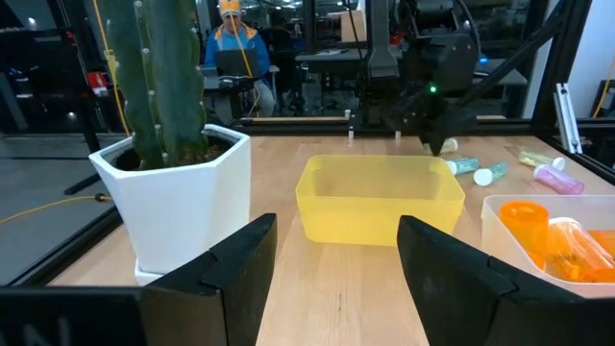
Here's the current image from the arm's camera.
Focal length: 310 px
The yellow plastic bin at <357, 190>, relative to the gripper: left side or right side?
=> right
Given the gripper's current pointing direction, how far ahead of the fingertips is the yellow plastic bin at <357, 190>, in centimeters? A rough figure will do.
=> 34 centimeters
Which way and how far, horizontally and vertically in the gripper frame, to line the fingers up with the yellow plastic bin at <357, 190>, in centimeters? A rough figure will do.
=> right by 6 centimeters and down by 13 centimeters
